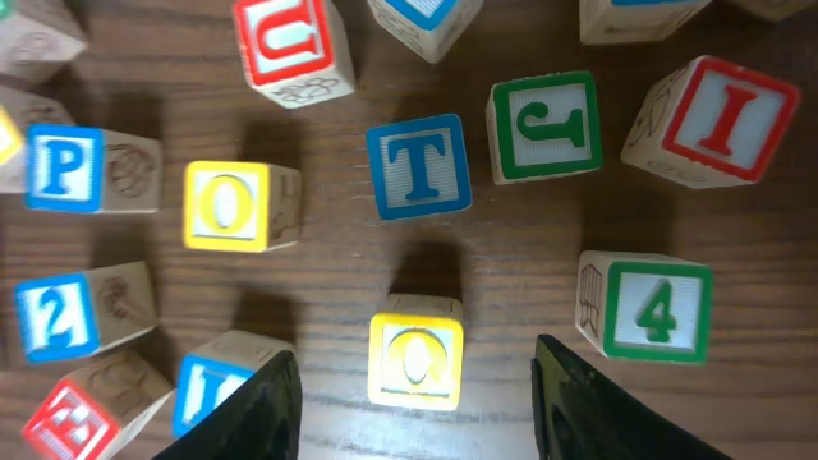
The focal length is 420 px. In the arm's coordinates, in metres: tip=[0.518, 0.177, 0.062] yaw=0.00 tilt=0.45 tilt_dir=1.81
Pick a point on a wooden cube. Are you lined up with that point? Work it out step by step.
Wooden cube: pixel (416, 326)
Spot straight below the gripper: (418, 338)
Gap right in the image ≈ -0.001 m
Gap up in the image ≈ 0.004 m
Image right, in the arm's axes = (cos(yaw), sin(yaw)) = (cos(0.00), sin(0.00)) = (1.000, 0.000)
Image up, in the arm's axes = (-sin(yaw), cos(yaw)) = (0.000, 1.000)
Move = gap right × image right + gap up × image up = -0.001 × (1.000, 0.000) + 0.004 × (0.000, 1.000) = (-0.001, 0.004) m
New position = tip + move = (0.518, 0.177) + (-0.001, 0.004) = (0.517, 0.181) m
Length of the move = √((-0.001)² + 0.004²) = 0.004 m
Lined up (within 0.02 m)? 0.004 < 0.02, so yes
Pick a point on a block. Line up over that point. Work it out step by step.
Block: pixel (717, 113)
Spot straight below the gripper: (418, 338)
Gap right in the image ≈ 0.087 m
Gap up in the image ≈ 0.069 m
Image right, in the arm's axes = (cos(yaw), sin(yaw)) = (cos(0.00), sin(0.00)) = (1.000, 0.000)
Image up, in the arm's axes = (-sin(yaw), cos(yaw)) = (0.000, 1.000)
Move = gap right × image right + gap up × image up = 0.087 × (1.000, 0.000) + 0.069 × (0.000, 1.000) = (0.087, 0.069) m
New position = tip + move = (0.518, 0.177) + (0.087, 0.069) = (0.605, 0.246) m
Length of the move = √(0.087² + 0.069²) = 0.111 m
Lined up already (within 0.02 m)? 0.111 ≥ 0.02, so no
